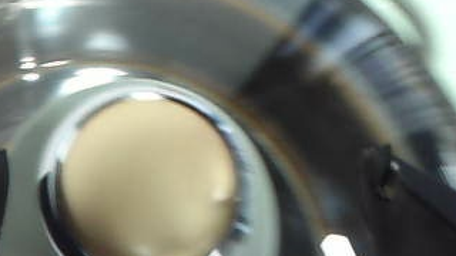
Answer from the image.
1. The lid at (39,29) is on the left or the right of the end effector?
left
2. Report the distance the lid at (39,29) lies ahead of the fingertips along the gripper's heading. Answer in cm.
12.9 centimetres
